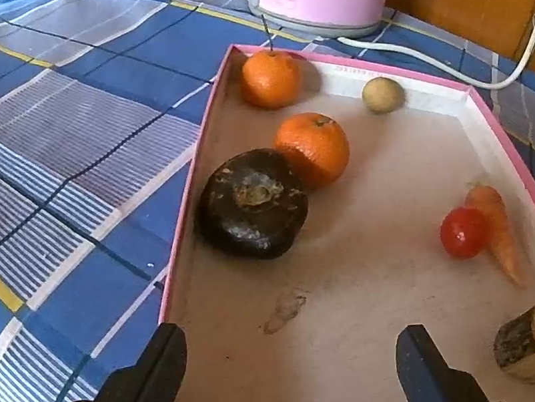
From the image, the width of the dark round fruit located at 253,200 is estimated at 5 centimetres.
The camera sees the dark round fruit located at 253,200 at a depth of 17 centimetres.
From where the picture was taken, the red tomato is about 19 centimetres away.
